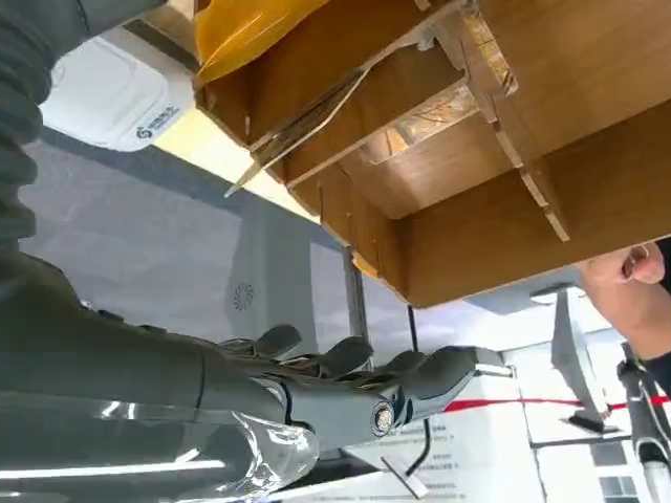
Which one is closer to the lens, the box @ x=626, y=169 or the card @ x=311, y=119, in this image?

the card

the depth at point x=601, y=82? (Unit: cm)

roughly 21.6 centimetres

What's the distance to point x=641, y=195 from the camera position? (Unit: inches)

roughly 8.3 inches

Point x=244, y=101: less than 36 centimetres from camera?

yes

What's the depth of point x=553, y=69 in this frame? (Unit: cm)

roughly 21.3 centimetres

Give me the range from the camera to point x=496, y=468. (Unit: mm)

roughly 4711 millimetres

